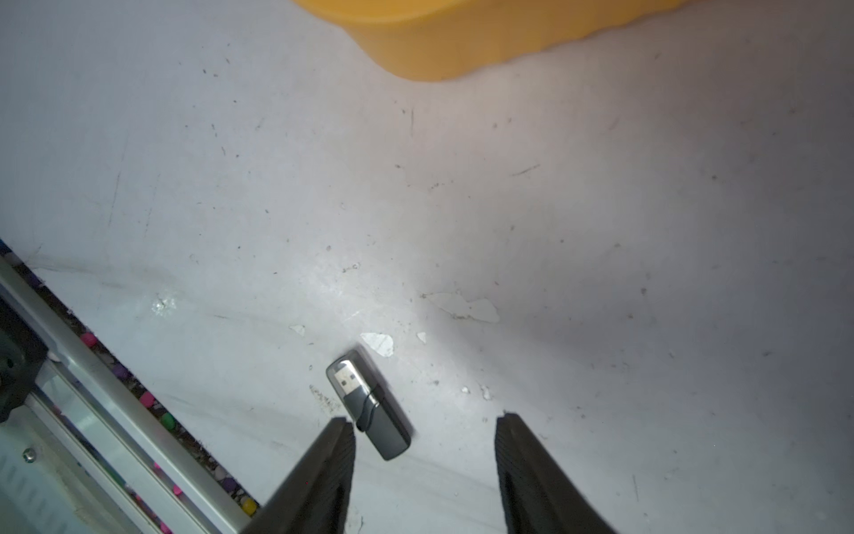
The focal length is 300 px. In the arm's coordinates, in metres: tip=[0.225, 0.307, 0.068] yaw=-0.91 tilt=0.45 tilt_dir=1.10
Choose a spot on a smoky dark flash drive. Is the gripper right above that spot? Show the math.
Smoky dark flash drive: pixel (357, 386)
Going straight down, the gripper lands at: (445, 365)
Offset right in the picture ≈ -0.044 m
Offset up in the picture ≈ -0.010 m
Picture right, in the arm's axes = (cos(yaw), sin(yaw)) = (cos(-0.91), sin(-0.91)) = (0.614, -0.790)
Picture up, in the arm's axes = (-sin(yaw), cos(yaw)) = (0.790, 0.614)
Move = offset right · picture right + offset up · picture up = -0.044 · (0.614, -0.790) + (-0.010) · (0.790, 0.614) = (-0.035, 0.029) m
New position = tip + move = (0.225, 0.307) + (-0.035, 0.029) = (0.190, 0.336) m
Length of the move = √((-0.035)² + 0.029²) = 0.045 m
Lined up (within 0.02 m)? 0.045 ≥ 0.02, so no
